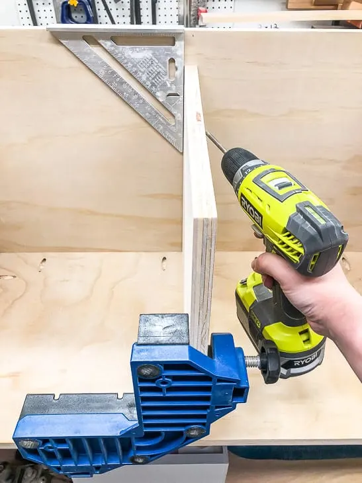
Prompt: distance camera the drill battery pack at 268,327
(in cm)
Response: 54.0

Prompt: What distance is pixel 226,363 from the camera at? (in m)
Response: 0.418

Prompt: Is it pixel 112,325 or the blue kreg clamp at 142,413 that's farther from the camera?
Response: pixel 112,325

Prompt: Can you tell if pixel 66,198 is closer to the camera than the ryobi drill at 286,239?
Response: No

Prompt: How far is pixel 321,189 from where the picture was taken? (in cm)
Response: 67.9

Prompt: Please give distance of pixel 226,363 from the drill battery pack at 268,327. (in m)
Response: 0.132

